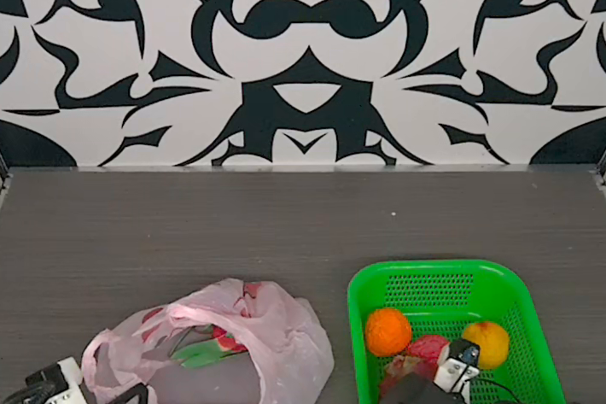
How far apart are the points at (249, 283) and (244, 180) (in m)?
0.352
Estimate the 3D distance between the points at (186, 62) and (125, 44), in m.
0.106
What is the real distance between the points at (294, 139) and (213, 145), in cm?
15.7
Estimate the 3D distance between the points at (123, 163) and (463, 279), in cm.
68.4
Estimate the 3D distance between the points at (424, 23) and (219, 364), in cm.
63.8
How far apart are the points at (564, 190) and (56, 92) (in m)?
0.964
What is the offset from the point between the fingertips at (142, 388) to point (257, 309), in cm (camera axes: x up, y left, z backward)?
8.4, -13.4, -9.3
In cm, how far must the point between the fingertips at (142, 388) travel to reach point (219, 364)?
20.3
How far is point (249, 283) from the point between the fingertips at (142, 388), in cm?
24.7
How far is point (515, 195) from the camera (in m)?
1.269
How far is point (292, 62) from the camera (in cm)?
111.5
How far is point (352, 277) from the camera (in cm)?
96.6
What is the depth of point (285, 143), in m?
1.247
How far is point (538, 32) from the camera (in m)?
1.072
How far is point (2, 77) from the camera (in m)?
1.130
